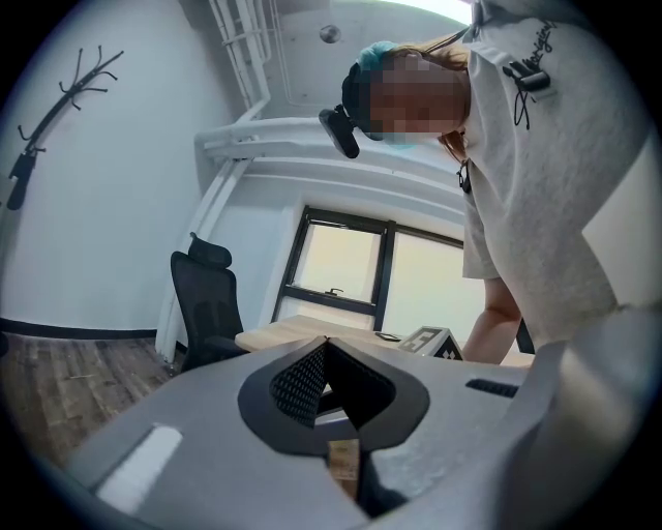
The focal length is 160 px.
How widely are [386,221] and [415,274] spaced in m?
0.640

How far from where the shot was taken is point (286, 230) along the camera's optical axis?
1300 mm

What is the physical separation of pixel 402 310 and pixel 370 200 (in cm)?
109.0

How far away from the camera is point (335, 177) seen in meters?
1.419

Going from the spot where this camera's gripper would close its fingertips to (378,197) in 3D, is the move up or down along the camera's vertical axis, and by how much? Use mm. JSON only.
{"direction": "up", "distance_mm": 623}

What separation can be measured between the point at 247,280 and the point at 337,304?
81.2cm

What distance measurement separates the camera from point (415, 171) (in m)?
1.082

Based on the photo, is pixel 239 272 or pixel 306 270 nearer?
pixel 239 272

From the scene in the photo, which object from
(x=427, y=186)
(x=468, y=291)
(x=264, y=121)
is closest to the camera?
(x=264, y=121)

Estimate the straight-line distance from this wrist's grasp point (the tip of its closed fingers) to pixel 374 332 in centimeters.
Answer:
95.7

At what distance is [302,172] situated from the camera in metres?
1.453

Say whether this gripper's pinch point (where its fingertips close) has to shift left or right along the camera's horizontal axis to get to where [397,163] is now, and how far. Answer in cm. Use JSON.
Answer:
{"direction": "right", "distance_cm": 53.5}

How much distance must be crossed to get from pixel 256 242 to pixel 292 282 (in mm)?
502

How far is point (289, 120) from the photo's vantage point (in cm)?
92.7

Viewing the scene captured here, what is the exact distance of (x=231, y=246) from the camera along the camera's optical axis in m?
1.291

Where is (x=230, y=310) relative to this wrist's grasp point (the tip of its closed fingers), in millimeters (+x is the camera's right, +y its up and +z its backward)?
(-623, -264, -743)

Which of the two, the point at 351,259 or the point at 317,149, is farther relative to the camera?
the point at 351,259

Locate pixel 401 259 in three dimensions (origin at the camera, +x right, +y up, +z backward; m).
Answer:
(0.757, -0.003, -1.542)

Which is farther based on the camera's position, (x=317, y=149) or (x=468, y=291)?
(x=468, y=291)

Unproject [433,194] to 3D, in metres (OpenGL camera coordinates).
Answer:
(1.023, 0.635, -1.298)

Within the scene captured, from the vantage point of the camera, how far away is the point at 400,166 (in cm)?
108.6

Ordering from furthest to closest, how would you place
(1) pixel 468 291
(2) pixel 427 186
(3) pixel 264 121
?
1. (1) pixel 468 291
2. (2) pixel 427 186
3. (3) pixel 264 121

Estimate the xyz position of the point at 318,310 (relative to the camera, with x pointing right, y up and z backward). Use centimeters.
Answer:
(-10.4, -47.8, -142.0)

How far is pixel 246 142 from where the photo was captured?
3.845 ft

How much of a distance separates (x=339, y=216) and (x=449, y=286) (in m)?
1.411

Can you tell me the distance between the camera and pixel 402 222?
4.982 feet

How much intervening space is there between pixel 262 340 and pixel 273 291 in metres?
0.925
